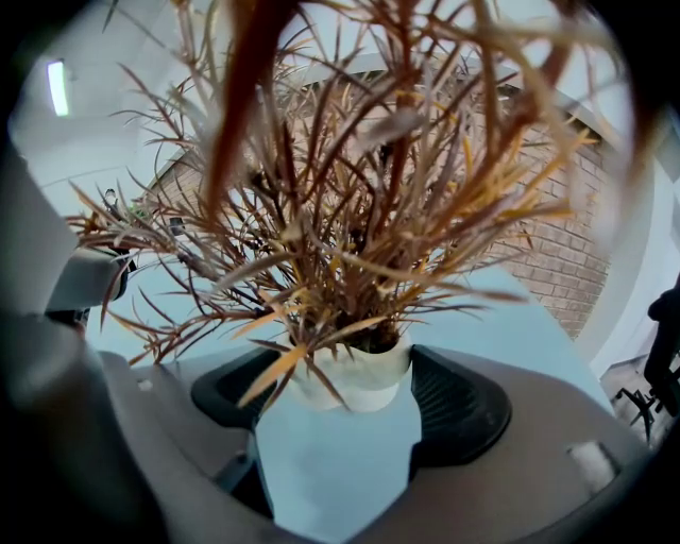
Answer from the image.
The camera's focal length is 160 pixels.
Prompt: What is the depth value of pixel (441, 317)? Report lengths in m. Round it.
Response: approx. 0.20 m

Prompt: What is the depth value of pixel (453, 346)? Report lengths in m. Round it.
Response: approx. 0.15 m

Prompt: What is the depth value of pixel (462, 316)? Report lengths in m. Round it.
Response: approx. 0.20 m

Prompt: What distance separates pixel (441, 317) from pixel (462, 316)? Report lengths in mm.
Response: approx. 37 mm

